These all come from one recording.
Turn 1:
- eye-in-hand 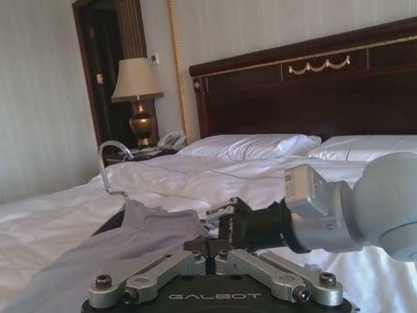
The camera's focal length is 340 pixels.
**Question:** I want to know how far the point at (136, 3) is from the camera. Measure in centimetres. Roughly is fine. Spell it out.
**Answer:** Two hundred eighty-seven centimetres

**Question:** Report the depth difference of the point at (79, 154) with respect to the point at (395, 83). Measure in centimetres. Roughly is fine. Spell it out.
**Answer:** Two hundred nine centimetres

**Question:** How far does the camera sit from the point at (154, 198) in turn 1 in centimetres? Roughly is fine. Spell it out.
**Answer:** One hundred thirty-five centimetres

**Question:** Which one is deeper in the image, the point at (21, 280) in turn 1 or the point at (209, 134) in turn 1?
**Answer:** The point at (209, 134) in turn 1

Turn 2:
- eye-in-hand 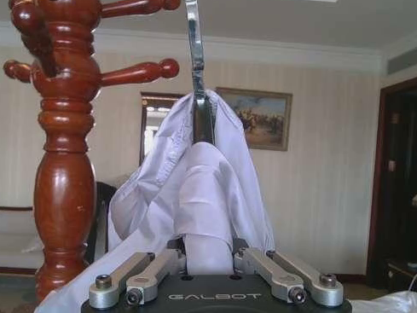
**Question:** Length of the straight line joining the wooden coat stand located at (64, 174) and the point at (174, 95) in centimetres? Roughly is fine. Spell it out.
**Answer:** Three hundred eleven centimetres

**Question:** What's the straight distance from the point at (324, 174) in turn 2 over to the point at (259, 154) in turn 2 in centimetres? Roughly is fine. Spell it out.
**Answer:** Seventy-four centimetres

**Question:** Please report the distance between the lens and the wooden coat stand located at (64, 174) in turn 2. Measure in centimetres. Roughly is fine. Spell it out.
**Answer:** Forty-two centimetres

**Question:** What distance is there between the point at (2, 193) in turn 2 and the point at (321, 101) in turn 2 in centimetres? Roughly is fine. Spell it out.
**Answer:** Three hundred fifty centimetres

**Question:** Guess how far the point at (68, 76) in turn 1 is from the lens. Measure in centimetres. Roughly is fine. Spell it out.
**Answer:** Three hundred sixty-four centimetres

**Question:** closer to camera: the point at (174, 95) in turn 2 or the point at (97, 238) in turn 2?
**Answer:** The point at (97, 238) in turn 2

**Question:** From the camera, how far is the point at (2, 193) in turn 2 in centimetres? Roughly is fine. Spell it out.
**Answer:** Three hundred thirty-two centimetres

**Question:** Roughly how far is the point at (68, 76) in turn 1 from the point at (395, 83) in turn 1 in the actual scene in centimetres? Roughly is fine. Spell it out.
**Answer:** Three hundred seventeen centimetres

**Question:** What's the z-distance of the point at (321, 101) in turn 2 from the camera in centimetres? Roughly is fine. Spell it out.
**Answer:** Three hundred sixty-nine centimetres

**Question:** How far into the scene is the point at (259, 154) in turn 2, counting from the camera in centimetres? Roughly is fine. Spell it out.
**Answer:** Three hundred sixty-two centimetres

